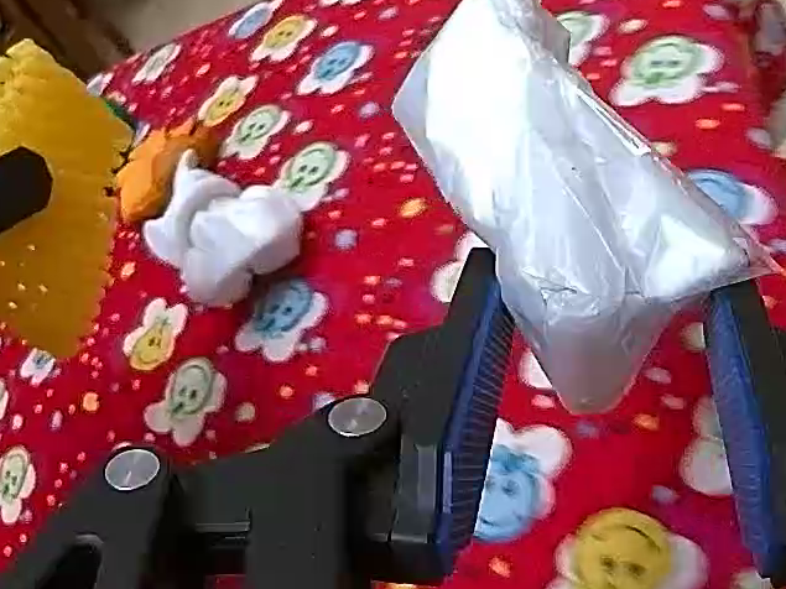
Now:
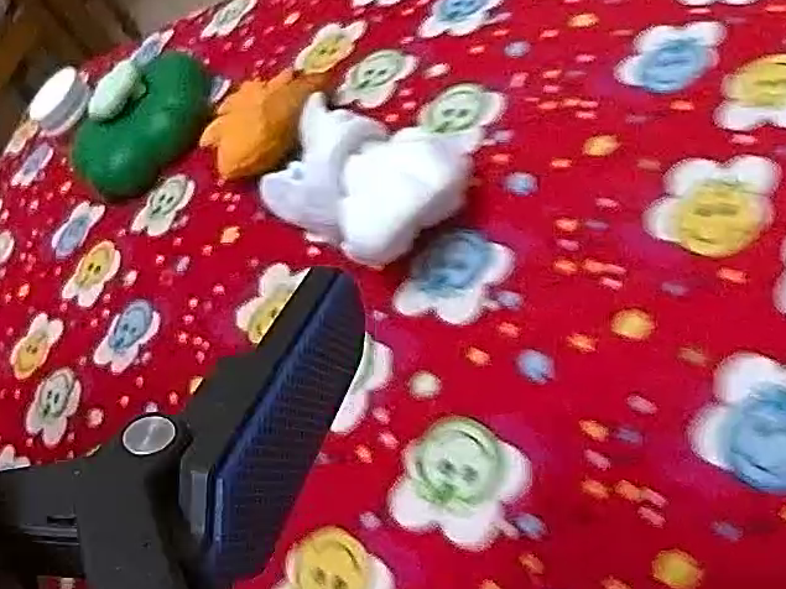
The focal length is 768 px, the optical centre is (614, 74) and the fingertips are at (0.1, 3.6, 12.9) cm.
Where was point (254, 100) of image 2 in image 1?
[153, 150]
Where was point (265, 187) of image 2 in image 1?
[147, 231]
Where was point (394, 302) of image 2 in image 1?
[235, 339]
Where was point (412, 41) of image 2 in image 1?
[290, 97]
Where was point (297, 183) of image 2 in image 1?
[163, 232]
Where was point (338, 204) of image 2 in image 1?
[185, 254]
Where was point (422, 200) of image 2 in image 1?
[250, 253]
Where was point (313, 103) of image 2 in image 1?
[184, 160]
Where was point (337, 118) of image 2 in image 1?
[193, 176]
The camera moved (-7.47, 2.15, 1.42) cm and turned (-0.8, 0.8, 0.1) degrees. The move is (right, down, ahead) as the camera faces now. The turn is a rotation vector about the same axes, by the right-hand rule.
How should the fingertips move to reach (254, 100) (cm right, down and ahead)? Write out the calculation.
In image 1: (153, 150)
Lens distortion: too large to triangulate
Depth ~ 32.6 cm
Right of the camera ~ -16.6 cm
Down from the camera ~ 1.2 cm
From the fingertips = (right, down, depth) - fingertips = (-16.6, 1.2, 32.6) - (0.1, 3.6, 12.9) = (-16.7, -2.4, 19.7) cm
Between the fingers? no
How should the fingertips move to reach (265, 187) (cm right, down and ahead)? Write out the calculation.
In image 1: (147, 231)
Lens distortion: too large to triangulate
Depth ~ 26.7 cm
Right of the camera ~ -13.2 cm
Down from the camera ~ 4.3 cm
From the fingertips = (right, down, depth) - fingertips = (-13.2, 4.3, 26.7) - (0.1, 3.6, 12.9) = (-13.3, 0.7, 13.8) cm
Between the fingers? no
